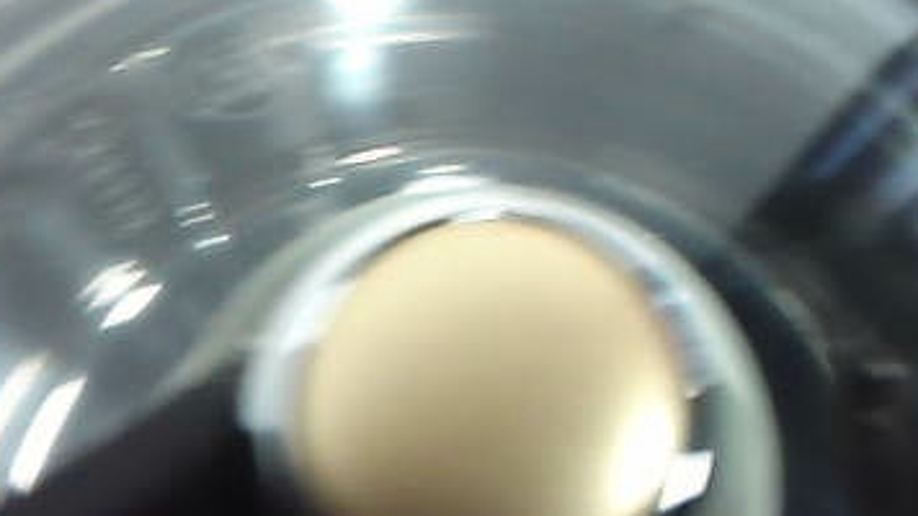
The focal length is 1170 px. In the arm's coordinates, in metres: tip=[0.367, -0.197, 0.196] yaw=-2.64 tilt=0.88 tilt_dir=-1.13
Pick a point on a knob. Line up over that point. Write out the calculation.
Knob: pixel (491, 408)
Where the gripper would land: (560, 375)
Error right in the image ≈ -0.008 m
Error up in the image ≈ -0.008 m
Image right, in the arm's axes = (cos(yaw), sin(yaw)) = (cos(-2.64), sin(-2.64)) = (-0.877, -0.481)
Image up, in the arm's axes = (-sin(yaw), cos(yaw)) = (0.481, -0.877)
Move = error right × image right + error up × image up = -0.008 × (-0.877, -0.481) + (-0.008) × (0.481, -0.877) = (0.003, 0.011) m
Target = tip + move = (0.367, -0.197) + (0.003, 0.011) = (0.370, -0.186) m
Distance to move = √(0.003² + 0.011²) = 0.011 m
Lined up before moving (within 0.02 m)? 0.011 < 0.02, so yes
